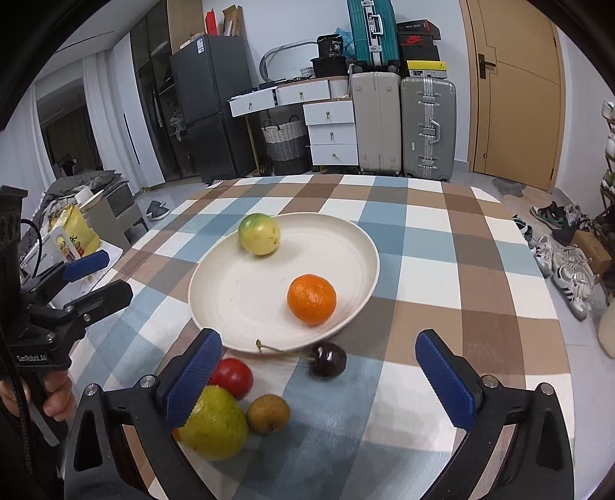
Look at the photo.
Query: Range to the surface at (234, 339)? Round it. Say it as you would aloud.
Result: seven inches
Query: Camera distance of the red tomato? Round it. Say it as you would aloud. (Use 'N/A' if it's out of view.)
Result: six inches
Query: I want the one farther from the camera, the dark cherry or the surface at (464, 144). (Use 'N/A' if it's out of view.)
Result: the surface at (464, 144)
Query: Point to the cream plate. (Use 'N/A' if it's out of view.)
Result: (215, 292)
